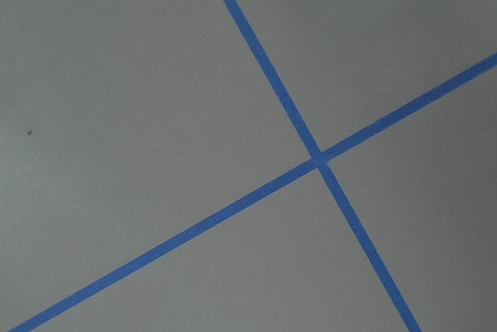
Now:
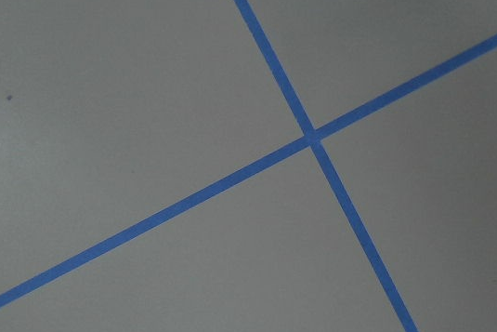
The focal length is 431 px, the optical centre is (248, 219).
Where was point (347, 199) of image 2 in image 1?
[355, 217]
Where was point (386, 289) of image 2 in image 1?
[396, 303]
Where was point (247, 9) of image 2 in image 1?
[252, 39]
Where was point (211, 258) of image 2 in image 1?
[226, 278]
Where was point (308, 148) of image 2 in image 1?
[316, 170]
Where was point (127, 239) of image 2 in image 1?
[146, 263]
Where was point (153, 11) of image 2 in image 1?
[163, 45]
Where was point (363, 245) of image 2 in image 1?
[372, 262]
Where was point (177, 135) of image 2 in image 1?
[190, 162]
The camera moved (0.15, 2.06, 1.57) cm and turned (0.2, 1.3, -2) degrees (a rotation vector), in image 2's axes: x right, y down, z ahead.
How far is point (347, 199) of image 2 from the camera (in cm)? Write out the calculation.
In image 1: (355, 217)
Lens distortion: small
Without the rotation = (355, 217) rotated by (-0.2, -1.3, 2) degrees = (345, 222)
Disparity in y = 222 − 199 = 23 px
Pixels from centre = 222 − 219 = 3 px
Depth = (focal length × move down − pixels from centre × move ahead) ÷ disparity = (431 × 2.06 − 3 × 1.57) ÷ 23 = (887.86 − 4.71) ÷ 23 = 883.15 ÷ 23 = 38.4 cm
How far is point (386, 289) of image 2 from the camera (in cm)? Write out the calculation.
In image 1: (396, 303)
Lens distortion: small
Without the rotation = (396, 303) rotated by (-0.2, -1.3, 2) degrees = (382, 309)
Disparity in y = 309 − 289 = 20 px
Pixels from centre = 309 − 219 = 90 px
Depth = (focal length × move down − pixels from centre × move ahead) ÷ disparity = (431 × 2.06 − 90 × 1.57) ÷ 20 = (887.86 − 141.3) ÷ 20 = 746.56 ÷ 20 = 37.3 cm
